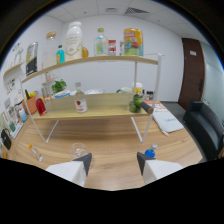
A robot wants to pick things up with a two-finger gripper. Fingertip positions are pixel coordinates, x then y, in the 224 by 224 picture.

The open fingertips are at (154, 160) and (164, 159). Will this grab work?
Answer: No

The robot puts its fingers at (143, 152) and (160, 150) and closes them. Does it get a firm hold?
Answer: Yes

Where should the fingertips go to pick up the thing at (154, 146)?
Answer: [[147, 151], [156, 151]]

